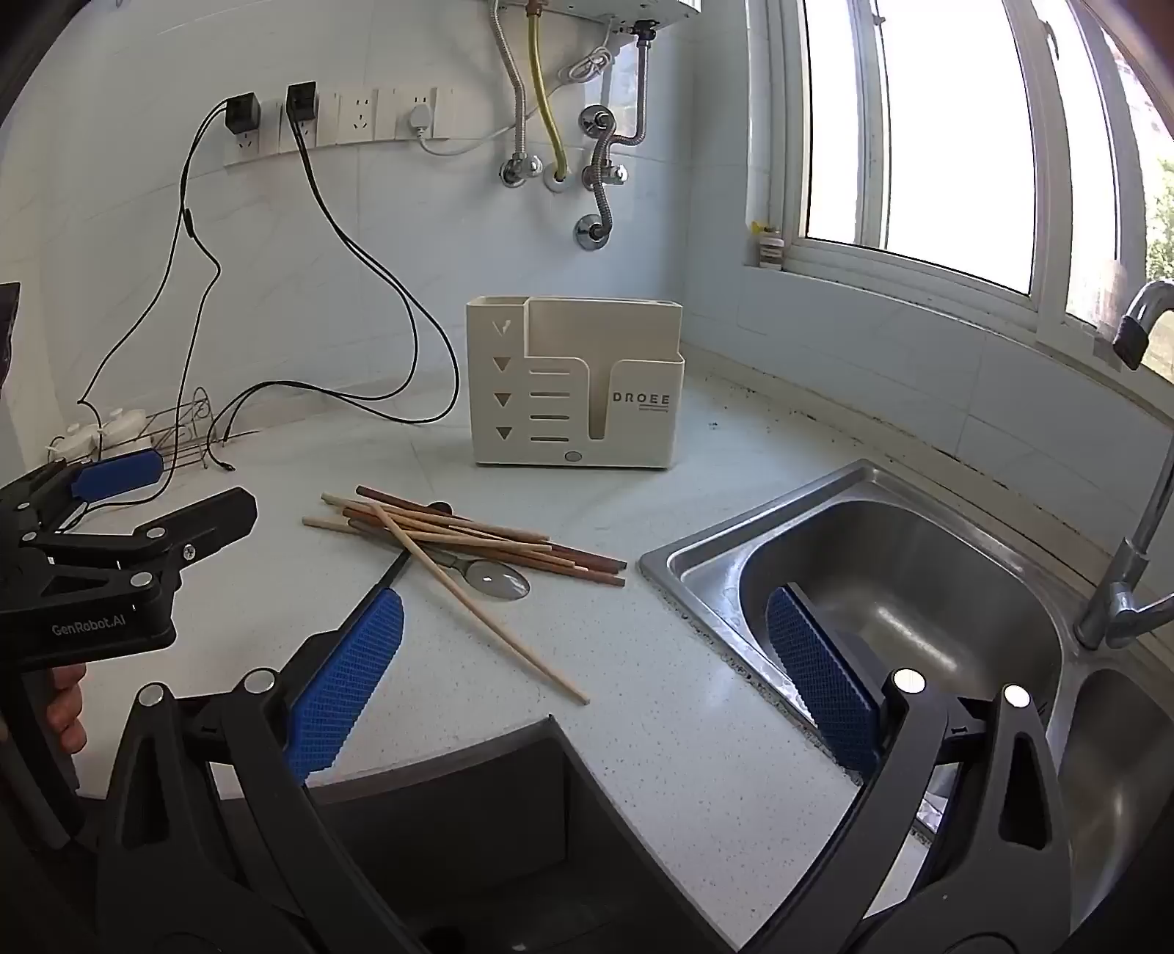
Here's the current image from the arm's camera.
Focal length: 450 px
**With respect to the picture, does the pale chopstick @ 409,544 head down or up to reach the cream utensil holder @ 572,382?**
up

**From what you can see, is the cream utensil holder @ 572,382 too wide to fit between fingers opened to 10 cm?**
Yes.

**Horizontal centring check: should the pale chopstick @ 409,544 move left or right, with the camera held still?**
right

